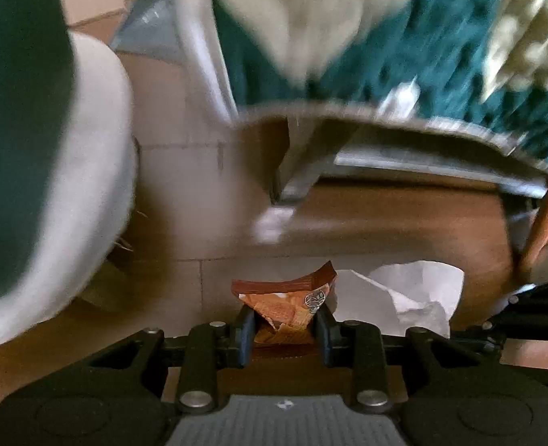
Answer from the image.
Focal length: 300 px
depth reading for the surface at column 483, row 278 - 39 centimetres
estimated 3D distance, the surface at column 62, row 216 to the surface at column 174, row 113 - 27 centimetres
3D dist the surface at column 110, row 51 to the surface at column 483, row 278 - 56 centimetres
depth of the surface at column 379, row 345 - 8 centimetres
farthest of the surface at column 174, row 113 and the surface at column 179, row 22 - the surface at column 174, row 113
the surface at column 62, row 216/the surface at column 110, row 51 farther from lens - the surface at column 110, row 51
direct distance the surface at column 385, row 236–the surface at column 179, row 22 - 36 centimetres
the surface at column 385, row 236 depth (from camera) - 37 centimetres
